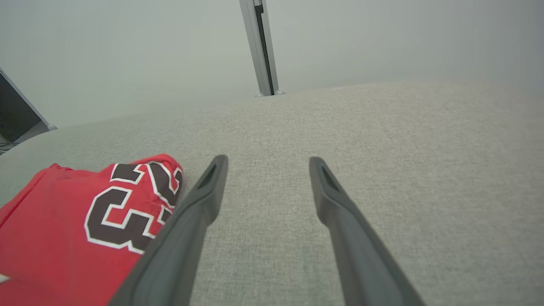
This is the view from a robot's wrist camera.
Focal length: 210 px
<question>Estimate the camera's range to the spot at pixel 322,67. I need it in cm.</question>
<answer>61.6 cm.</answer>
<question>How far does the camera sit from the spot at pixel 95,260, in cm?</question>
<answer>14.1 cm.</answer>
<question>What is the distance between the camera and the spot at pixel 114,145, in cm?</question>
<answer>33.1 cm.</answer>
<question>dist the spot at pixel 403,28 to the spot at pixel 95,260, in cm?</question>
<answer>72.4 cm.</answer>
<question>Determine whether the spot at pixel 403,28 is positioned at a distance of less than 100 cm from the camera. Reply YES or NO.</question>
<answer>YES.</answer>
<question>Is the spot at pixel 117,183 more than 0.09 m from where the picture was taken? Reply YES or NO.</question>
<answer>YES.</answer>
